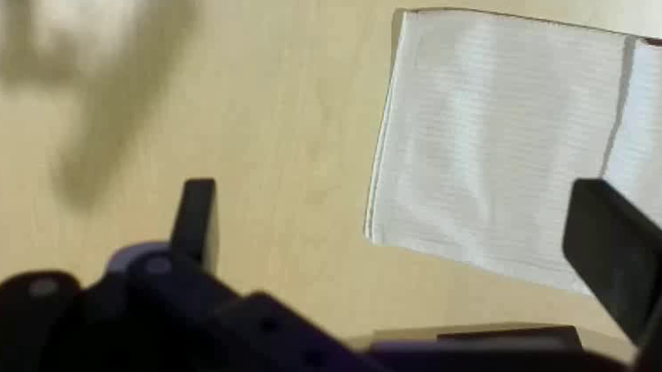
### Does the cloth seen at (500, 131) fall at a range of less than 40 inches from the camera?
yes

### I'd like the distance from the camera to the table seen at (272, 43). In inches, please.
approximately 21.8 inches

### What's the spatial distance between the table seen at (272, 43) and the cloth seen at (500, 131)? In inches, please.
approximately 8.0 inches

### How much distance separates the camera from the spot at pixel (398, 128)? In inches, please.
approximately 21.7 inches

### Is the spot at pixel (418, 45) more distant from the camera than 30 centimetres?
yes

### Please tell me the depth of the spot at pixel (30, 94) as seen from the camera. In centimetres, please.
approximately 61.9 centimetres

